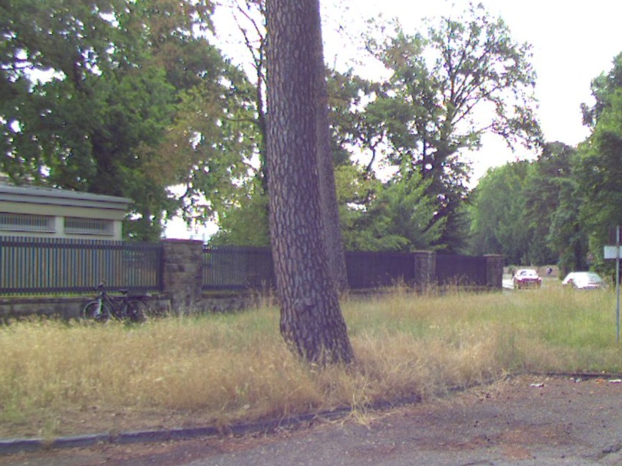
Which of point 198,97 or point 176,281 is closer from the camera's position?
point 176,281

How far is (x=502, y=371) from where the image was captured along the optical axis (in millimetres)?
10369

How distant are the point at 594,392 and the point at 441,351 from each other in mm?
2012

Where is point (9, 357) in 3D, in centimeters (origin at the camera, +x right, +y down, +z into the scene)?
(-341, 138, 910)

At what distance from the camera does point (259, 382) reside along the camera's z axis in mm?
8012

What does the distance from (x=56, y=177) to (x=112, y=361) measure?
2714 centimetres

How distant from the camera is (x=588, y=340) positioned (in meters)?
11.8

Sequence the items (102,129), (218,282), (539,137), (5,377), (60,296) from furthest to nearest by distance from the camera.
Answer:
(539,137)
(102,129)
(218,282)
(60,296)
(5,377)

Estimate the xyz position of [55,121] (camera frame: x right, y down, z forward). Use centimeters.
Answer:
(-943, -399, 2984)

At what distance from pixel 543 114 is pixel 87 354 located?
60027mm

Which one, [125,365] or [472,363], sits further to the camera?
[472,363]

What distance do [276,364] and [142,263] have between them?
13.1 m

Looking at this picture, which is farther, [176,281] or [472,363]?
[176,281]

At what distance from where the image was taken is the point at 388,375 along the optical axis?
8.79 m

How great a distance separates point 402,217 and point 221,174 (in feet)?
48.3

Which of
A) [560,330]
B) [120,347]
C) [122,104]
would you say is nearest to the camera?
[120,347]

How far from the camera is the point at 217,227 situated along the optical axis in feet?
93.8

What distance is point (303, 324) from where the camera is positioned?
9.28 meters

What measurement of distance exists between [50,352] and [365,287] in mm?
18783

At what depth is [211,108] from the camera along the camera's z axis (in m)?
26.8

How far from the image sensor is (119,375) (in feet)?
27.7

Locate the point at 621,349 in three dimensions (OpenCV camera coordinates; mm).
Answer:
(4893, 1760, 11654)

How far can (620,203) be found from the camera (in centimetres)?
5000
